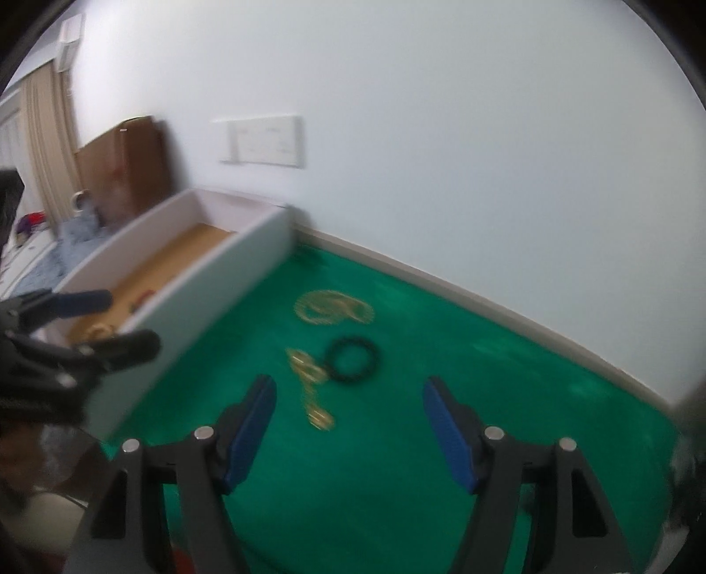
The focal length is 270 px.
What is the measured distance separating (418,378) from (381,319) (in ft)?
0.36

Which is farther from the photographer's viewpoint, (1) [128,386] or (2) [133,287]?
(2) [133,287]

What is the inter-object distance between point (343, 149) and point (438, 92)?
0.542 feet

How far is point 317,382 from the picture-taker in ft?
1.08

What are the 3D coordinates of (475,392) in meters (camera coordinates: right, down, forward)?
(0.169, 0.119, 0.321)

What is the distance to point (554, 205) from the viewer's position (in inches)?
9.60

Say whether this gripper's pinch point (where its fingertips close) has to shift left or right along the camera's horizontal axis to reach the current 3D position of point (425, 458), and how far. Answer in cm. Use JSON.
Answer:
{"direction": "right", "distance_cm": 8.7}

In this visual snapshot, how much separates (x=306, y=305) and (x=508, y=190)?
13.08 inches

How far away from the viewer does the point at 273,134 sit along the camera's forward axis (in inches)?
15.17

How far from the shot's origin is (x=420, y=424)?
0.967 ft

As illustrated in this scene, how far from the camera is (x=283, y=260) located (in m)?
0.50

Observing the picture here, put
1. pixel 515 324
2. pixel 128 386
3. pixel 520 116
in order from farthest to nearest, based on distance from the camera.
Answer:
pixel 515 324 → pixel 128 386 → pixel 520 116

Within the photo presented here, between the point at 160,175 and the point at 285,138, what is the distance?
50.1cm

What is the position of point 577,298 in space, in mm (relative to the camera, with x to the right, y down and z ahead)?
(328, -7, 285)

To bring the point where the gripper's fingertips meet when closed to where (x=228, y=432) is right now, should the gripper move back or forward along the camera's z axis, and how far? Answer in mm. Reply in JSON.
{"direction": "back", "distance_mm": 55}

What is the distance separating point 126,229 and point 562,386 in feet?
2.83

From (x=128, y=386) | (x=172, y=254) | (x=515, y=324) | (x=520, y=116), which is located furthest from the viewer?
(x=172, y=254)

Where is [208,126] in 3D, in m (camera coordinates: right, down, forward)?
(-0.307, -0.389, 0.445)

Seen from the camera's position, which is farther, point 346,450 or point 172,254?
point 172,254

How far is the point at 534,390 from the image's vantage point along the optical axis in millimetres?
314

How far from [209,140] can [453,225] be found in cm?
53.6

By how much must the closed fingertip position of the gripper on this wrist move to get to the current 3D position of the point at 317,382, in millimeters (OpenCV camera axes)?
(-40, 63, 201)

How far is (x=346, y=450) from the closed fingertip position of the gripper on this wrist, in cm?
19.3

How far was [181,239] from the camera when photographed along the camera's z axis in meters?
0.55

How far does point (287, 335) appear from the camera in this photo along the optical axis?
1.245ft

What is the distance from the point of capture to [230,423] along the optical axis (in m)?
0.08
